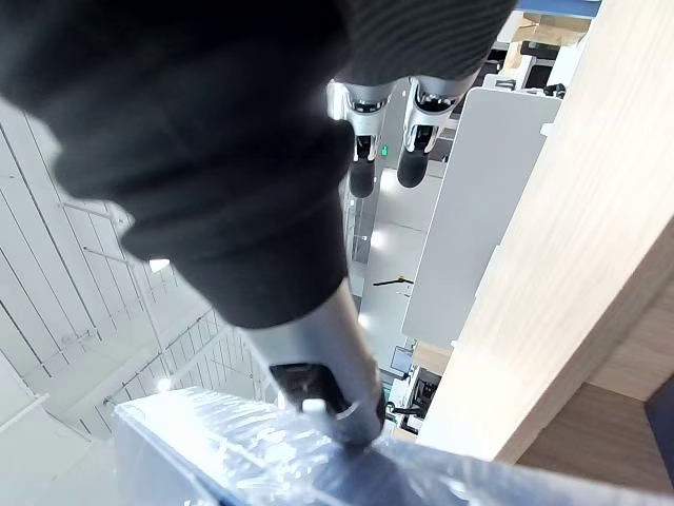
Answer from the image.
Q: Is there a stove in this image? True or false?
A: False
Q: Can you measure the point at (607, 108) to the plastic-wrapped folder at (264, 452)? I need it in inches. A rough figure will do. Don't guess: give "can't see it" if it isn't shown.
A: 14 inches
